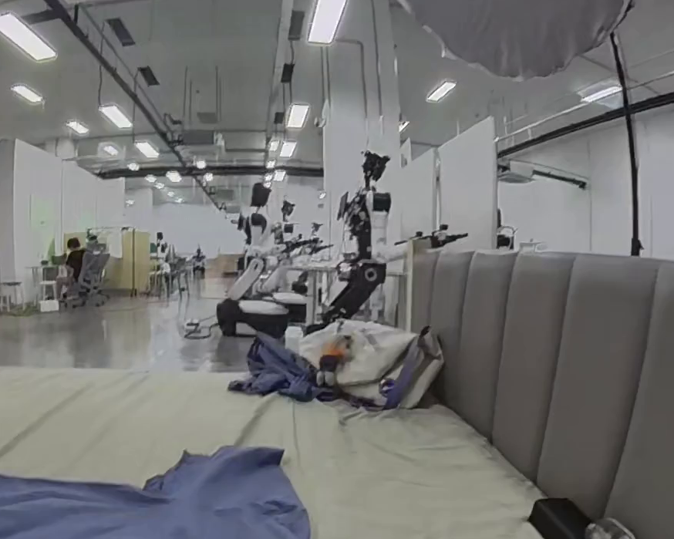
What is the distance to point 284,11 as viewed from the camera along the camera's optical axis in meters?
5.481

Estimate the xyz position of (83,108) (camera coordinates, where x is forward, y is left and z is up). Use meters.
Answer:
(7.082, 4.455, 3.296)

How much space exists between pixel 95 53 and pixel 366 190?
442.6 centimetres

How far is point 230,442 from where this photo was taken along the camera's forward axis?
26.46 inches

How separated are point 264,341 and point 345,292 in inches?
69.41

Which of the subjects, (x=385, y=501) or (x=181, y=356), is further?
(x=181, y=356)

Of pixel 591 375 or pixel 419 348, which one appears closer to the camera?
pixel 591 375

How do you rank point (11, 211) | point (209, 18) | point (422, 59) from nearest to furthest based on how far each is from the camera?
point (11, 211) < point (209, 18) < point (422, 59)

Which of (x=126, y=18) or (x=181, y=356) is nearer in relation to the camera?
(x=181, y=356)

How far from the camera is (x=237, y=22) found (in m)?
6.587

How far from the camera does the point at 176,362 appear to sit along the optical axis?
326.4cm

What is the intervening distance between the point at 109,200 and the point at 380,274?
6.433 meters

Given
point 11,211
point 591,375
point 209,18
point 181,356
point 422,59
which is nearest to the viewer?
point 591,375

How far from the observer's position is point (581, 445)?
52.6cm

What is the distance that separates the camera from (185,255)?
7.509m

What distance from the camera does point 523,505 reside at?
539mm

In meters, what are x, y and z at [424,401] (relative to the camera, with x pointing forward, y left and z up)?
(0.958, -0.205, -0.284)

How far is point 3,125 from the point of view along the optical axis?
6.141m

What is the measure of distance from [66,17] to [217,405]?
505.7cm

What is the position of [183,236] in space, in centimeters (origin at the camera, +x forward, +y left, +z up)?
(758.0, 271.0, 65.4)

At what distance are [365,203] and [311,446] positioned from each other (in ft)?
7.251

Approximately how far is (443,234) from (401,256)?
310 millimetres

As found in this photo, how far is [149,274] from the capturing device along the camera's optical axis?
7257mm
